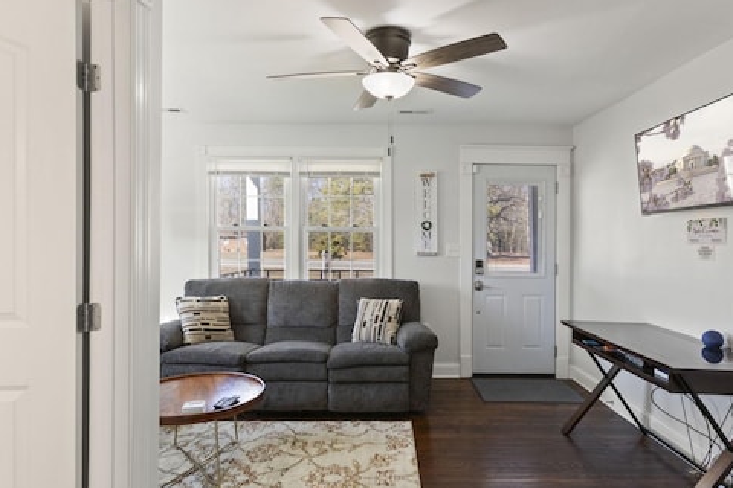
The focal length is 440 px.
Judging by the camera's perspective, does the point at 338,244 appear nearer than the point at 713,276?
No

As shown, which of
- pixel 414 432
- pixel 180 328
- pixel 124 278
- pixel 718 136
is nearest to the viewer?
pixel 124 278

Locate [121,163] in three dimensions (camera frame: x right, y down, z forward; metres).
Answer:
(-0.78, -0.25, 1.40)

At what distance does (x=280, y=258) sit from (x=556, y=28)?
121 inches

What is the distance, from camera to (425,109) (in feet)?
12.3

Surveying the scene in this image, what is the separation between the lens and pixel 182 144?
432 centimetres

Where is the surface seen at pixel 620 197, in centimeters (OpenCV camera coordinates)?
(205, -38, 349)

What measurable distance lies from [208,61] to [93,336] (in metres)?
2.06

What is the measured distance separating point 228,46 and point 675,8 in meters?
2.37

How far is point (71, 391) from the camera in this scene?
4.56ft

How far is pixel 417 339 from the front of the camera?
3.35 m

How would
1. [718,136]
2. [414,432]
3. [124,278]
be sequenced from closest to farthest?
[124,278] → [718,136] → [414,432]

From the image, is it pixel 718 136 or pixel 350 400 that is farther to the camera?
pixel 350 400

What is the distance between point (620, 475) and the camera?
2541mm

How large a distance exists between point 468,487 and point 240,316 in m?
2.38

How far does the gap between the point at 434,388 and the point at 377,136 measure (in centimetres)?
243

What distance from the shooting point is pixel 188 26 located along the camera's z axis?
7.74 ft

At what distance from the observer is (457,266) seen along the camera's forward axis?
4293mm

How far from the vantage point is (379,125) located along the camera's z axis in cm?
428

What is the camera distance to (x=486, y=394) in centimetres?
380

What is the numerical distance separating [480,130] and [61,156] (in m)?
3.67

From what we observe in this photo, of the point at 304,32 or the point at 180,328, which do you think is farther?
the point at 180,328

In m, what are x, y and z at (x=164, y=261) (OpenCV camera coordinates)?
(-1.99, 0.17, 4.38)
